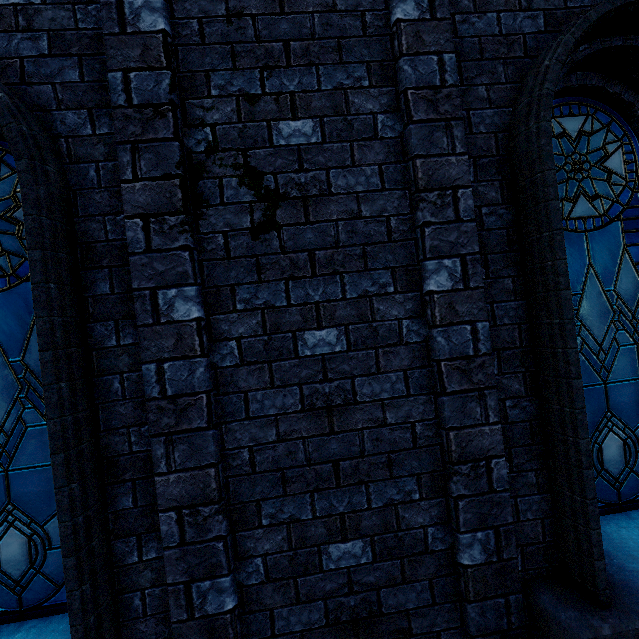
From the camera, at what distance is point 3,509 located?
245 cm

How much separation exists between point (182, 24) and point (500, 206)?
2.60 metres

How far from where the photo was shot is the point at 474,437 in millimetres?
2262

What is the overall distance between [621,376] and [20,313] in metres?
5.07

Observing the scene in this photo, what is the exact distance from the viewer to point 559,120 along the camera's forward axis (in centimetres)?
286

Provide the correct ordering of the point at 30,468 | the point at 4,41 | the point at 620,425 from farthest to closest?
the point at 620,425, the point at 30,468, the point at 4,41

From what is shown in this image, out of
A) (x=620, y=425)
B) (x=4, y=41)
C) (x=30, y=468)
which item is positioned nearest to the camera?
(x=4, y=41)

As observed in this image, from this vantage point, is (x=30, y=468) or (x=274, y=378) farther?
(x=30, y=468)

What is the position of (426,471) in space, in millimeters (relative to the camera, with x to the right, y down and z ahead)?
(773, 1096, 2301)

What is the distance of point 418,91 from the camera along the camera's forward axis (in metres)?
2.27

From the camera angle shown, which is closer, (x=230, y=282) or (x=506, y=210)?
(x=230, y=282)

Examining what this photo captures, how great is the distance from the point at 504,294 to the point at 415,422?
3.79 feet

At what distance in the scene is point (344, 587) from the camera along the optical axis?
2.24 m

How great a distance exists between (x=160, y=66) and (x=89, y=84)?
505 millimetres

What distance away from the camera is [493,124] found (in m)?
2.38

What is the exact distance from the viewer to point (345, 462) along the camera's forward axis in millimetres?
2256

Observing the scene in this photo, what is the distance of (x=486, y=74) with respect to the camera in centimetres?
239

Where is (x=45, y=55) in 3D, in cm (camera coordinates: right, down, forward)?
(-184, -177, 214)

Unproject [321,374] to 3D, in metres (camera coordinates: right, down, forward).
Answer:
(0.02, 0.39, 2.25)

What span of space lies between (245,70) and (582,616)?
4.30 metres

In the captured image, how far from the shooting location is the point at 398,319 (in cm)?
230

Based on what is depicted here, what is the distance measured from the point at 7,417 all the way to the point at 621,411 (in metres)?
5.12

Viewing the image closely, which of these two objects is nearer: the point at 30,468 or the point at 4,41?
the point at 4,41
